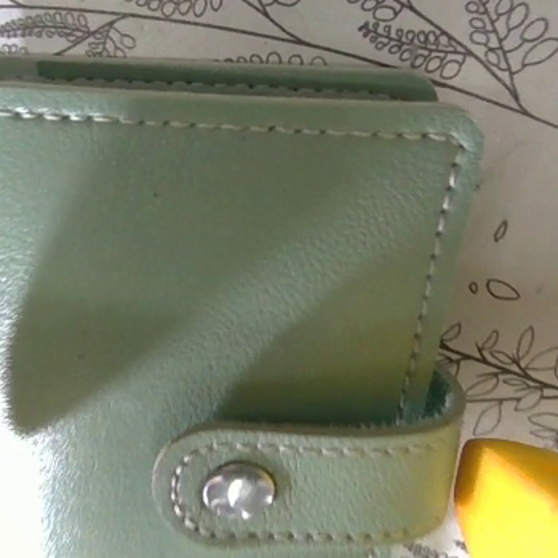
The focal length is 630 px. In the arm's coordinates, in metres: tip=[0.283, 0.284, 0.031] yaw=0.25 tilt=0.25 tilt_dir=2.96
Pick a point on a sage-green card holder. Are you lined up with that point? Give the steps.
Sage-green card holder: pixel (194, 256)
Spot straight below the gripper: (204, 473)
Gap right in the image ~ 0.000 m
Gap up in the image ~ 0.036 m
Image right, in the arm's axes = (cos(yaw), sin(yaw)) = (cos(0.25), sin(0.25)) = (0.969, 0.247)
Image up, in the arm's axes = (-sin(yaw), cos(yaw)) = (-0.247, 0.969)
Move = gap right * image right + gap up * image up = 0.000 * (0.969, 0.247) + 0.036 * (-0.247, 0.969) = (-0.009, 0.035) m
Goal = tip + move = (0.283, 0.284) + (-0.009, 0.035) = (0.274, 0.319) m
Length of the move = sqrt((-0.009)**2 + 0.035**2) = 0.036 m
Lined up (within 0.02 m)? 0.036 >= 0.02, so no
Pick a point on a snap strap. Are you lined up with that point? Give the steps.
Snap strap: pixel (232, 483)
Spot straight below the gripper: (204, 473)
Gap right in the image ~ 0.006 m
Gap up in the image ~ 0.008 m
Image right, in the arm's axes = (cos(yaw), sin(yaw)) = (cos(0.25), sin(0.25)) = (0.969, 0.247)
Image up, in the arm's axes = (-sin(yaw), cos(yaw)) = (-0.247, 0.969)
Move = gap right * image right + gap up * image up = 0.006 * (0.969, 0.247) + 0.008 * (-0.247, 0.969) = (0.004, 0.009) m
Goal = tip + move = (0.283, 0.284) + (0.004, 0.009) = (0.287, 0.293) m
Length of the move = sqrt(0.004**2 + 0.009**2) = 0.010 m
Lined up (within 0.02 m)? 0.010 < 0.02, so yes
